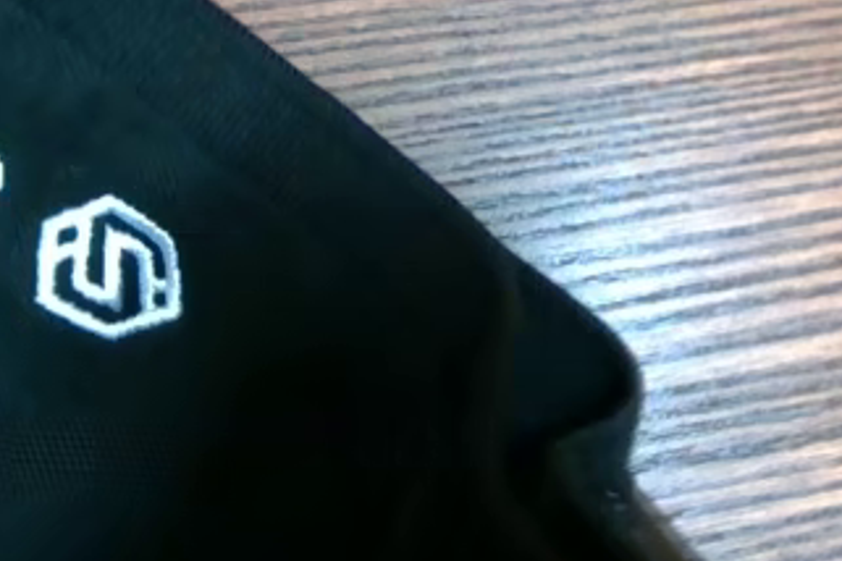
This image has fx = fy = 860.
Let's figure out how wide the small white logo near (103, 232) is. (in centimetres) 1.7
Give the depth of the fabric near (150, 415) relative to the camera. (in centimetres) 10.6
What is the Euclidean distance between the small white logo near (103, 232) and the fabric near (150, 415), in centimetres? 2.4
